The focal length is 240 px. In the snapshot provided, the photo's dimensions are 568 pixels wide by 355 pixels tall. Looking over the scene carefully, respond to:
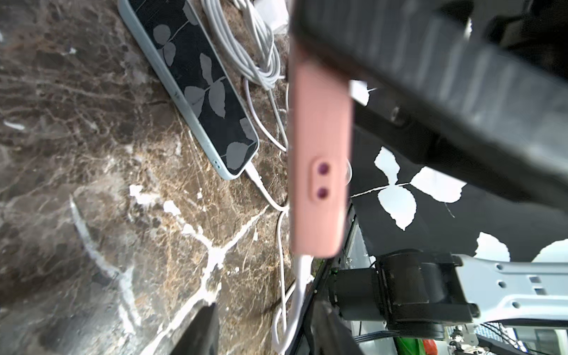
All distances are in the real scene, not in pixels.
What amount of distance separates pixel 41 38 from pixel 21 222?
0.086 m

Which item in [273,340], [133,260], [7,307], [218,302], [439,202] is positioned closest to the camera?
[7,307]

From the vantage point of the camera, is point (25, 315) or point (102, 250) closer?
point (25, 315)

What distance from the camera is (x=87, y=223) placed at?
109 millimetres

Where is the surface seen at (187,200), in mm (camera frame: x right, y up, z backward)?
(-71, -16, -168)

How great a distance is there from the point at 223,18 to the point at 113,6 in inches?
4.29

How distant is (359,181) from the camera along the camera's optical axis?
24.79 inches

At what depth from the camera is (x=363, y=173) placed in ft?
2.041

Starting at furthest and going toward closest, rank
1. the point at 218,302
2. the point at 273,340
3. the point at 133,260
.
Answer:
the point at 273,340 > the point at 218,302 > the point at 133,260

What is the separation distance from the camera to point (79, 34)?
0.127 metres

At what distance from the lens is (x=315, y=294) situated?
30.9cm

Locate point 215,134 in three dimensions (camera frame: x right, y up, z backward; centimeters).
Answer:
(-5.8, 3.4, -19.5)

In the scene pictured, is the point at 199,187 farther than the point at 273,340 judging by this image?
No

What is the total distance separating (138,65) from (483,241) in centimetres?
70.6

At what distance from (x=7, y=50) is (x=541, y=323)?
46.5 centimetres

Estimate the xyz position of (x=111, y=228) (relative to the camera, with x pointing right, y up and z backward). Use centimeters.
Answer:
(-9.2, -2.5, -11.8)

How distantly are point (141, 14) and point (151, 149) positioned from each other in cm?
8.8

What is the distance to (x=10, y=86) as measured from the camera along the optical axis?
3.73 inches

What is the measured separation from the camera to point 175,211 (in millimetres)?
156

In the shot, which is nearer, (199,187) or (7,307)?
(7,307)

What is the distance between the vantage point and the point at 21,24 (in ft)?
0.339

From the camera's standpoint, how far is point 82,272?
0.103 metres

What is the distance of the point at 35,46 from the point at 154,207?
95mm
